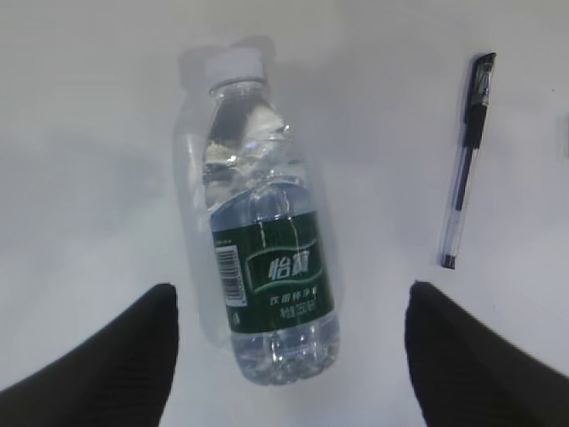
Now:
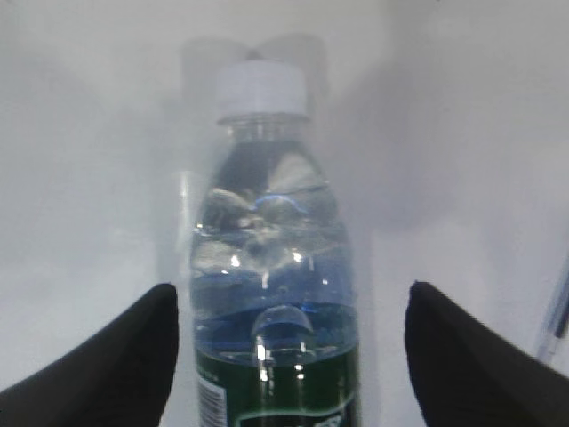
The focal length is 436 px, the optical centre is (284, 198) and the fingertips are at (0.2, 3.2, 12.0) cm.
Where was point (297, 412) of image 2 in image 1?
[281, 247]
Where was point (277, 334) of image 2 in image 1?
[262, 203]
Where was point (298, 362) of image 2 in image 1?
[278, 218]
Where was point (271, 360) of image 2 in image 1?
[261, 219]
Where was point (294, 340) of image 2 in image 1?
[274, 205]
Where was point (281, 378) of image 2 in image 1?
[268, 229]
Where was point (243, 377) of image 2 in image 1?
[245, 233]
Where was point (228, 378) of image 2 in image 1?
[237, 237]
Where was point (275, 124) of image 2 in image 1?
[245, 86]
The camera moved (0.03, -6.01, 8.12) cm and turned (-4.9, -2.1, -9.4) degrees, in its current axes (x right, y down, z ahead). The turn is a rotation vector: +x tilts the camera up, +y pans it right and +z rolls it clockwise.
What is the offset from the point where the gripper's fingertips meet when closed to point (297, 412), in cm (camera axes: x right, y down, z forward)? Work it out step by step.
In image 1: (281, 247)
Lens distortion: small
Without the rotation = (281, 247) rotated by (4.9, 2.1, 9.4) degrees = (292, 210)
Shift in y = 210 − 412 = -202 px
Pixels from centre = 210 − 198 = 12 px
Depth = (focal length × move down − pixels from centre × move ahead) ÷ shift = (436 × (-6.01) − 12 × 8.12) ÷ (-202) = (-2620.36 − 97.44) ÷ (-202) = -2717.8 ÷ (-202) = 13.5 cm
Right of the camera = (x − centre x) × depth ÷ focal length = (297 − 284) × 13.5 ÷ 436 = 0.4 cm
Down from the camera = (y − centre y) × depth ÷ focal length = (412 − 198) × 13.5 ÷ 436 = 6.6 cm
From the fingertips = (right, down, depth) − fingertips = (0.4, 6.6, 13.5) − (0.2, 3.2, 12.0) = (0.2, 3.4, 1.5) cm
Would closing now pinch that exact spot? no
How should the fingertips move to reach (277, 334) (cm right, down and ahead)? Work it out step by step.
In image 1: (262, 203)
Lens distortion: small
Without the rotation = (262, 203) rotated by (4.9, 2.1, 9.4) degrees = (280, 163)
Shift in y = 163 − 334 = -171 px
Pixels from centre = 163 − 198 = -35 px
Depth = (focal length × move down − pixels from centre × move ahead) ÷ shift = (436 × (-6.01) − (-35) × 8.12) ÷ (-171) = (-2620.36 − (-284.2)) ÷ (-171) = -2336.16 ÷ (-171) = 13.7 cm
Right of the camera = (x − centre x) × depth ÷ focal length = (277 − 284) × 13.7 ÷ 436 = -0.2 cm
Down from the camera = (y − centre y) × depth ÷ focal length = (334 − 198) × 13.7 ÷ 436 = 4.3 cm
From the fingertips = (right, down, depth) − fingertips = (-0.2, 4.3, 13.7) − (0.2, 3.2, 12.0) = (-0.4, 1.1, 1.7) cm
Would closing now pinch that exact spot? maybe
